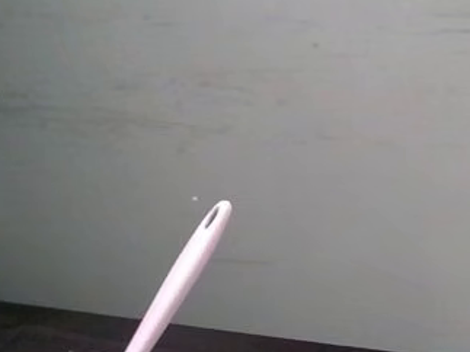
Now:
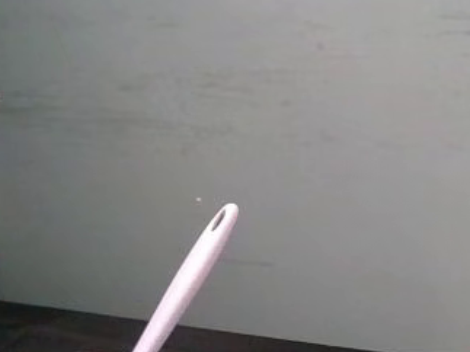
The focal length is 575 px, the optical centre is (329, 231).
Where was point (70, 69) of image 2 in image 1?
[65, 68]
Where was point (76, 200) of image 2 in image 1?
[72, 199]
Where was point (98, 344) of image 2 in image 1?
[92, 342]
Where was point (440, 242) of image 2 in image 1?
[436, 240]
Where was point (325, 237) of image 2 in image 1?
[321, 236]
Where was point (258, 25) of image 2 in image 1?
[254, 24]
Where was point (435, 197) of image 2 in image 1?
[432, 195]
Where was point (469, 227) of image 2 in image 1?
[466, 226]
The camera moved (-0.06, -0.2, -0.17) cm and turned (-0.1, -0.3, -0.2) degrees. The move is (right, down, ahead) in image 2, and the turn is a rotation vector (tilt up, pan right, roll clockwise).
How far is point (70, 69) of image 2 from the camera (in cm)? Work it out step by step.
In image 1: (65, 68)
Lens distortion: small
With the camera's turn undone = (65, 68) rotated by (0.1, 0.3, 0.2) degrees = (69, 66)
Shift in y = 66 − 69 = -3 px, too small to triangulate
Depth by eye ≈ 82.0 cm
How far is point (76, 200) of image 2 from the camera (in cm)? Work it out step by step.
In image 1: (72, 199)
Lens distortion: small
With the camera's turn undone = (72, 199) rotated by (0.1, 0.3, 0.2) degrees = (76, 197)
Shift in y = 197 − 200 = -3 px, too small to triangulate
Depth by eye ≈ 88.1 cm
